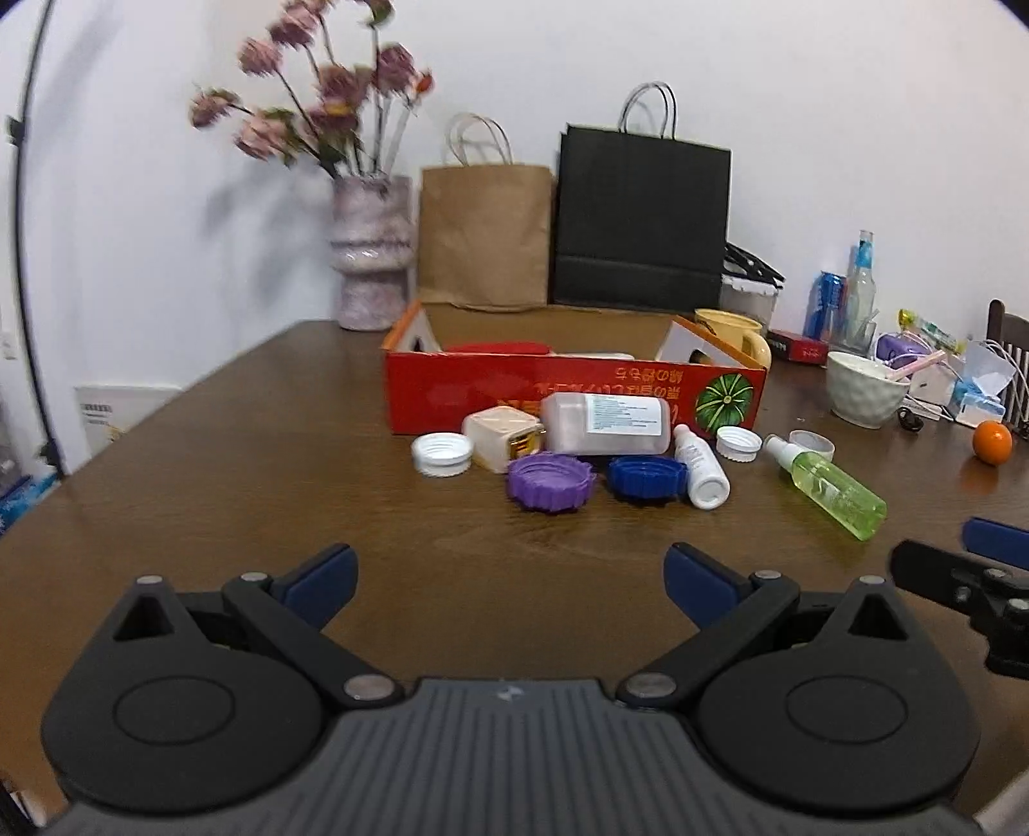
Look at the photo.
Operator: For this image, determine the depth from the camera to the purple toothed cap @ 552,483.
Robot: 29.4 cm, roughly.
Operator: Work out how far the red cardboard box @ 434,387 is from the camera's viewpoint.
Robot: Depth: 37.4 cm.
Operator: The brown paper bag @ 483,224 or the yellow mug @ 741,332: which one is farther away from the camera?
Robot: The brown paper bag, by depth.
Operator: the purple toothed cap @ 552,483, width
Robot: Maybe 5.2 cm.
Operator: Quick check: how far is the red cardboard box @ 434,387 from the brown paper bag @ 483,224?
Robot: ~41.4 cm
